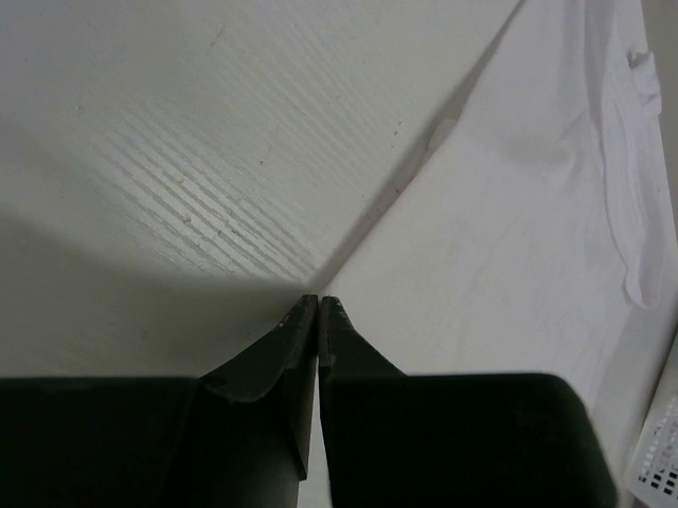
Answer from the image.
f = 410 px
Q: What is the distance between the camera and pixel 443,275 in centimeters?
A: 21
Q: What is the distance between the camera and pixel 76,114 in centimeters?
A: 10
Q: What is the distance between the camera and pixel 272,52 in centimeters?
A: 13
Q: What is the distance between the camera and pixel 51,331 in centimeters?
A: 10
Q: What is the distance between the camera and pixel 314,421 in centimeters?
A: 5
Q: What is the distance between the camera and pixel 565,212 in centimeters?
A: 29
